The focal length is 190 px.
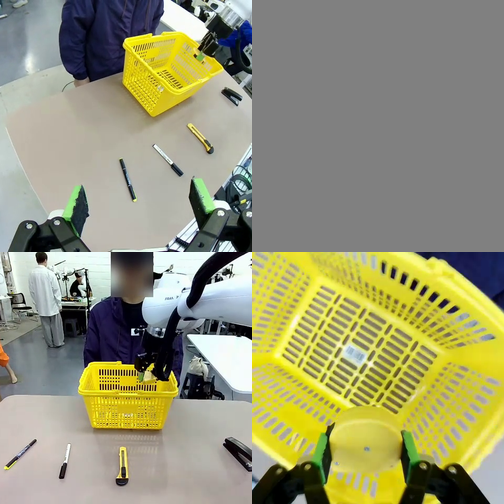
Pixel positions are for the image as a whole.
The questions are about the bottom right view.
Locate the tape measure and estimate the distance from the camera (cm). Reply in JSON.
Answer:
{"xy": [364, 441], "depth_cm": 12.4}

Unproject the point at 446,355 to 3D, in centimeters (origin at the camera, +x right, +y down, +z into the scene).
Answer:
(11.9, -3.9, 31.3)

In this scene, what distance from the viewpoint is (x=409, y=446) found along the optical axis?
117mm

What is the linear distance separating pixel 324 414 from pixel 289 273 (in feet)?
0.767

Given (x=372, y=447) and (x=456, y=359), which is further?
(x=456, y=359)

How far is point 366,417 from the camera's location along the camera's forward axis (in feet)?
0.399

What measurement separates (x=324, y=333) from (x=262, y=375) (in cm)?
13.3

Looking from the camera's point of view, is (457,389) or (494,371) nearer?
(494,371)

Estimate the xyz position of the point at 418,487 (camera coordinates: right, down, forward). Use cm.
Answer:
(2.0, 5.1, 7.8)

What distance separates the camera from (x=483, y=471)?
36.7cm

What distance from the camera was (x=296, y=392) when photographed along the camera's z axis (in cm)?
29.5

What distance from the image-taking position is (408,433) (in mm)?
133

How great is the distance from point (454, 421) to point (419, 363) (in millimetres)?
143

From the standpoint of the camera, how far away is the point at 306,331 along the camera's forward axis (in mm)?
331

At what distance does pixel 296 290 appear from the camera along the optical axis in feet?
0.927

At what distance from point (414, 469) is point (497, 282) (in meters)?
0.343

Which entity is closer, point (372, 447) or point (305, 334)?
point (372, 447)

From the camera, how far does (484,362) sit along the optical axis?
0.683 ft
